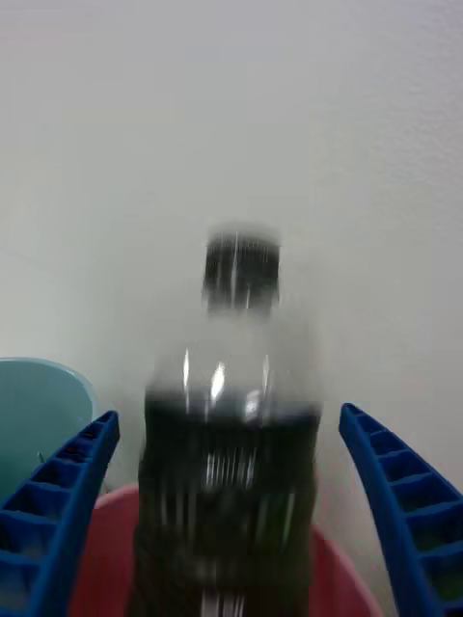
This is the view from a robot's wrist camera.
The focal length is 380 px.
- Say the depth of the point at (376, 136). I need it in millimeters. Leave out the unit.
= 207
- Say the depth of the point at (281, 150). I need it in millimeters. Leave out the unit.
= 234
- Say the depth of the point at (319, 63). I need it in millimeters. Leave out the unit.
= 205
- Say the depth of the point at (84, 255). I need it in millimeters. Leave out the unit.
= 373
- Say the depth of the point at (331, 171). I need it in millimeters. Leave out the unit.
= 224
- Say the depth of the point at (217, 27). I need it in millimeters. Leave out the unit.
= 222
